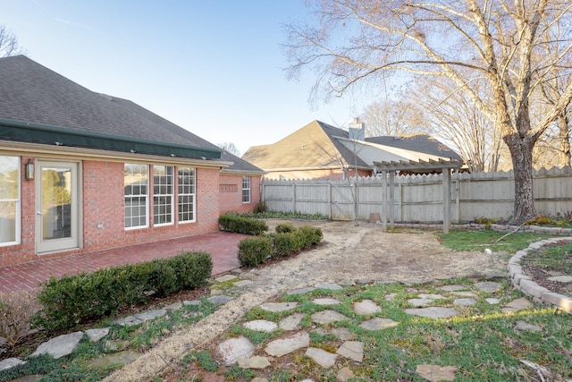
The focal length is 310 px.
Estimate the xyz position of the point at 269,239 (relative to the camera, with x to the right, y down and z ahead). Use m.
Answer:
(-0.39, 1.14, 7.31)

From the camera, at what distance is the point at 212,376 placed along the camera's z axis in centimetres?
269

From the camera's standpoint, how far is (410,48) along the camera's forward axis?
37.2 ft

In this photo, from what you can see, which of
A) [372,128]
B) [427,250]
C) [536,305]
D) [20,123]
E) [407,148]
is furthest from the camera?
[372,128]

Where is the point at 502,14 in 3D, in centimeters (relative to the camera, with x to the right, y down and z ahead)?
(660, -536, 946)

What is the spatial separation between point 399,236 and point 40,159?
1031 centimetres

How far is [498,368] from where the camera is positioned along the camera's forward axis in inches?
101

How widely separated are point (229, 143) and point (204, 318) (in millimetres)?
48596

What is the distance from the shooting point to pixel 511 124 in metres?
10.3

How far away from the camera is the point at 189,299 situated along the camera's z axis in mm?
4793

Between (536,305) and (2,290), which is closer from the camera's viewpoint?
(536,305)

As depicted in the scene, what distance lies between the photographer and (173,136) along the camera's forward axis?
11.1 metres

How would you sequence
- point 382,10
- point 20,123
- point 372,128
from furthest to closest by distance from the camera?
point 372,128
point 382,10
point 20,123

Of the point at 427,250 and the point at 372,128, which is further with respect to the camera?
the point at 372,128

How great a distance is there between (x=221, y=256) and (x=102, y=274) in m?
3.73

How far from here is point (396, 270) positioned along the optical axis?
627 centimetres

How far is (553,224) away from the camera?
31.4ft

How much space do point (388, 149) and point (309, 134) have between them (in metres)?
5.79

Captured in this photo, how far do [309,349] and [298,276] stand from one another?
2880 millimetres

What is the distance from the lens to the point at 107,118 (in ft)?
31.5

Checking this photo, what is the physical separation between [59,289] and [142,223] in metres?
5.99

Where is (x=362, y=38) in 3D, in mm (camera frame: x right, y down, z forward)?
(2783, -5533, 11312)
